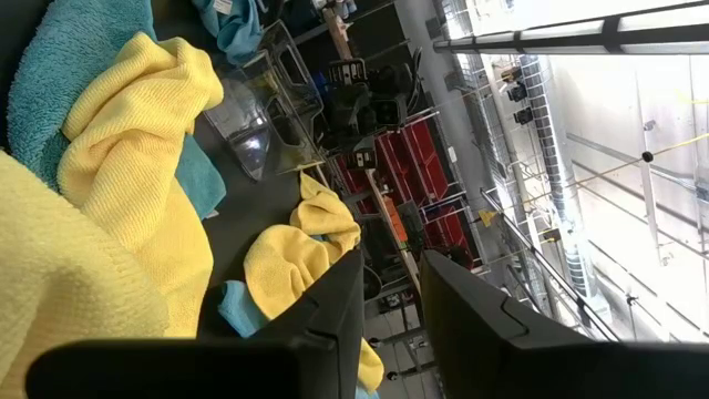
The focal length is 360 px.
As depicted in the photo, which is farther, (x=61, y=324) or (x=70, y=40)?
(x=70, y=40)

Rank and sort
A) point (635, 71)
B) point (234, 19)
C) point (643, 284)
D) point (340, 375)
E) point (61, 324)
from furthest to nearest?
point (643, 284) → point (635, 71) → point (234, 19) → point (61, 324) → point (340, 375)

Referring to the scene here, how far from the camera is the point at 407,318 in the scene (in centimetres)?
438.4

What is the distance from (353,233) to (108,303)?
0.535 m

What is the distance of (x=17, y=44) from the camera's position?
0.232 meters

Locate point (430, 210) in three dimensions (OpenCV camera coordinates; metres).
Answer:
(0.990, 0.111, 4.856)

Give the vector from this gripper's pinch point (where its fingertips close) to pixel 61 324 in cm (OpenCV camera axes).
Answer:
(-10.8, 2.2, 0.7)

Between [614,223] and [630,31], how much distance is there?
275.3cm

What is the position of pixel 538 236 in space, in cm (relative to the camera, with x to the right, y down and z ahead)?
(229.8, 44.0, 451.0)

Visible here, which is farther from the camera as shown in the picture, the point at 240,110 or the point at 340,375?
the point at 240,110

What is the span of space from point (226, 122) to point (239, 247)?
0.171 meters

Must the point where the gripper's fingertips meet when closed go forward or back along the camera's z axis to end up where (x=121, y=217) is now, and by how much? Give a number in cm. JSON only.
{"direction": "forward", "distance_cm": 9.0}

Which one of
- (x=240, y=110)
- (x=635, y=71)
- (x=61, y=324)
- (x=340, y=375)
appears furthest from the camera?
(x=635, y=71)

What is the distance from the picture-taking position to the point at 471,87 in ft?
14.911

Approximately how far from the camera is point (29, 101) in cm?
21.2

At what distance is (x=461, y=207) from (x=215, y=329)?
15.767ft

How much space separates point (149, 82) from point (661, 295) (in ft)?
15.233

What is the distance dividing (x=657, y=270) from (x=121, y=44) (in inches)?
180.93

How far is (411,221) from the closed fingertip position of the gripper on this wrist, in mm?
3719

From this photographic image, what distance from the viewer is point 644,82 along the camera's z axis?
9.875ft

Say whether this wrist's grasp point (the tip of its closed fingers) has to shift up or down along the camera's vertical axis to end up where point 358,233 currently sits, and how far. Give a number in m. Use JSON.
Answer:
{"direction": "down", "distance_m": 0.039}

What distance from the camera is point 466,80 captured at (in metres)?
4.531

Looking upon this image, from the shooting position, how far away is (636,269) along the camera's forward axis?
147.67 inches

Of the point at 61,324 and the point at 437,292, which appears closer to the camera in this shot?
the point at 437,292

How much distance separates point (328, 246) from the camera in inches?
24.24

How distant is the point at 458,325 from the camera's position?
0.076 m

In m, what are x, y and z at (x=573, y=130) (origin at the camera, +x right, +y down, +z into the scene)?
(2.531, -0.838, 4.165)
